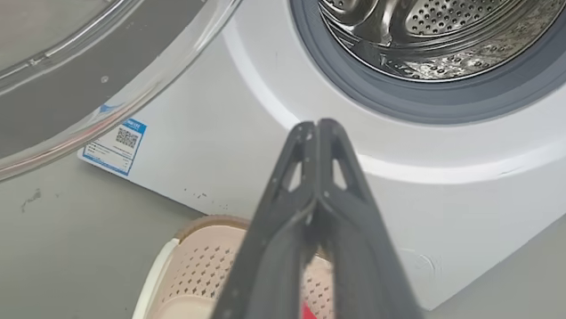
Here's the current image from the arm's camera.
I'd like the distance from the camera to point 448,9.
0.790 meters, roughly.

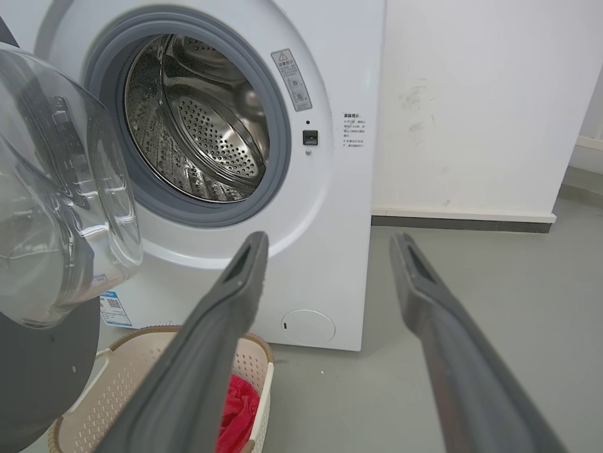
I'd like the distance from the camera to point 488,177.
0.999 meters, roughly.

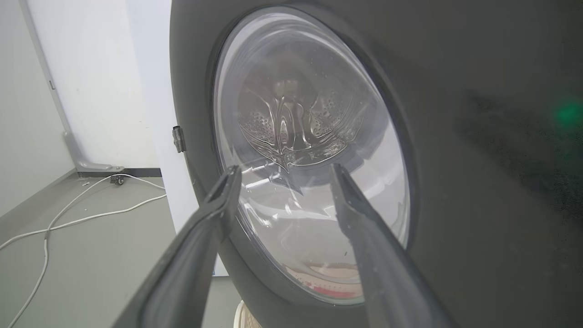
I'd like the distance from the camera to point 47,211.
0.873 meters, roughly.

